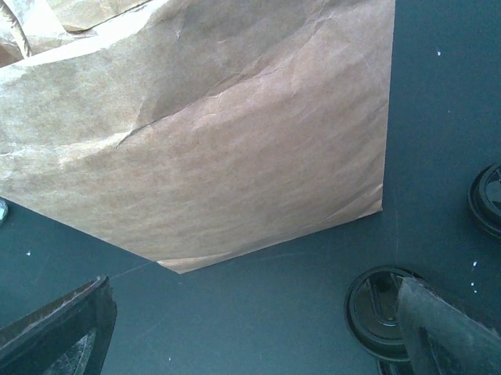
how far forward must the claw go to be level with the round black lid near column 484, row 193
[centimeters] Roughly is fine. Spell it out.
Nineteen centimetres.
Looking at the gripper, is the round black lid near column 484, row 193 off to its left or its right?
Right.
